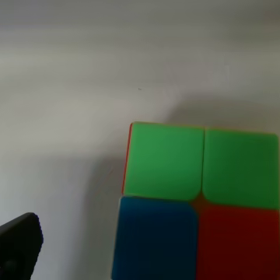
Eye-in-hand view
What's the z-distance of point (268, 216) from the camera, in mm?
92mm
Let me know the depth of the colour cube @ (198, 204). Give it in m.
0.096m
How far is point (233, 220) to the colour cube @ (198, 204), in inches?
0.6in
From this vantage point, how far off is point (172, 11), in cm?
17.1cm
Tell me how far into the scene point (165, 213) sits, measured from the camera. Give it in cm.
9.6cm
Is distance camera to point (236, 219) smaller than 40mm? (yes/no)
no
